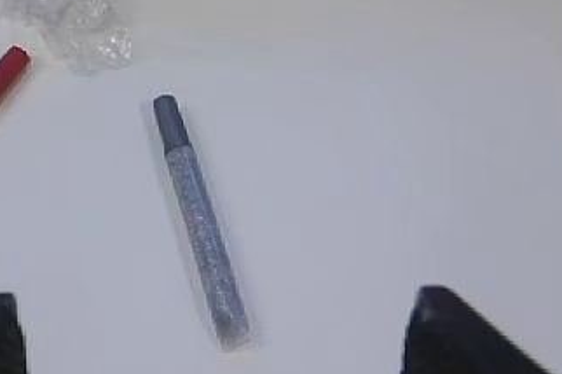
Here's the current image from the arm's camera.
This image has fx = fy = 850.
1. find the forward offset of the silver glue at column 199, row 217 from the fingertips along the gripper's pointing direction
~0.227 m
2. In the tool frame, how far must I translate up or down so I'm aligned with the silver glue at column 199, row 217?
0.115 m down
